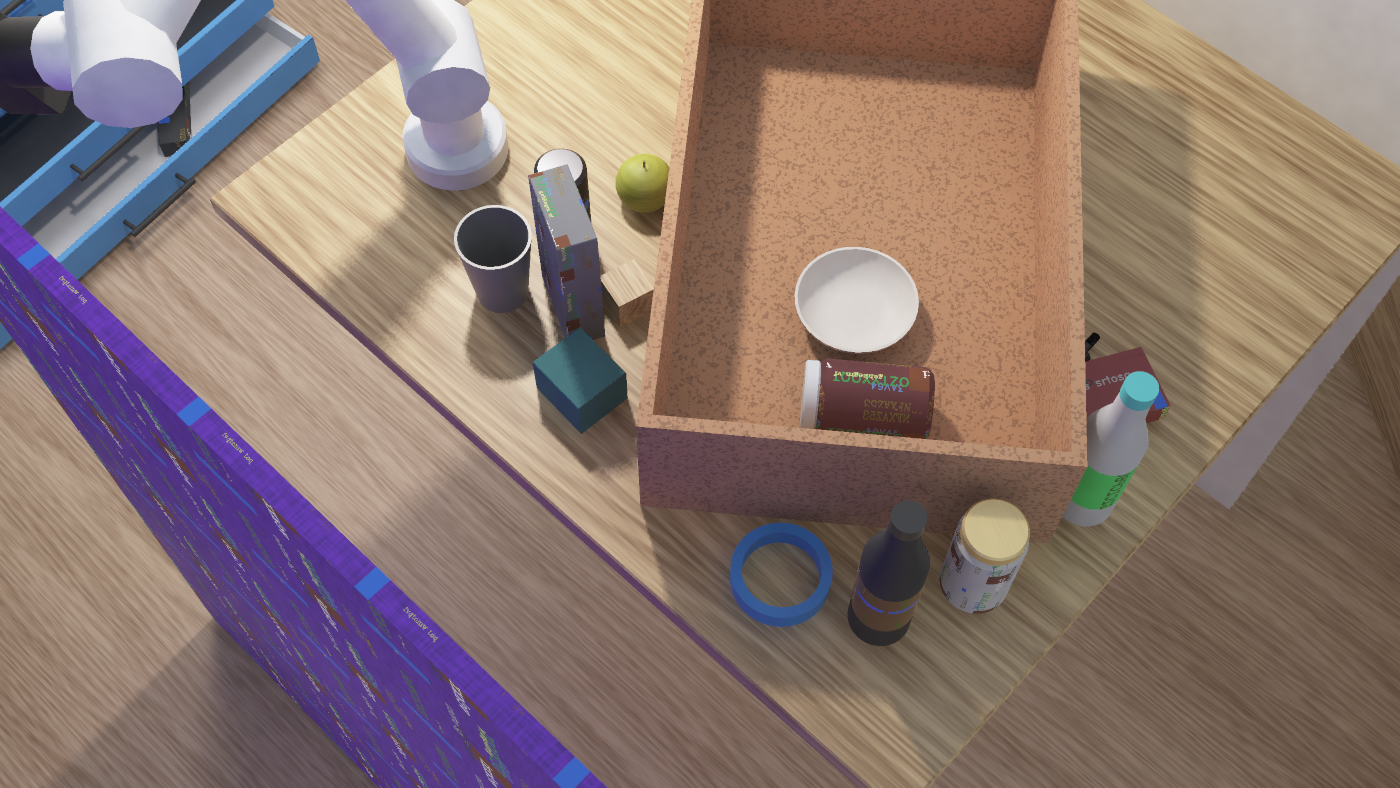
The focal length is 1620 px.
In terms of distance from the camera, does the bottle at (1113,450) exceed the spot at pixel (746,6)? nope
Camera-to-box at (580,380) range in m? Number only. 1.60
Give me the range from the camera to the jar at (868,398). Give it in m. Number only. 1.57
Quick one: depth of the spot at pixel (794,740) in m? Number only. 2.32
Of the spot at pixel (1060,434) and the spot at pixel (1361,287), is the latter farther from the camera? yep
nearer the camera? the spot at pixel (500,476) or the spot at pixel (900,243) spot at pixel (900,243)
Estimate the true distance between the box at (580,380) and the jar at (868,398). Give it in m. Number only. 0.28
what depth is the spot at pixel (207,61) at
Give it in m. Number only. 2.76
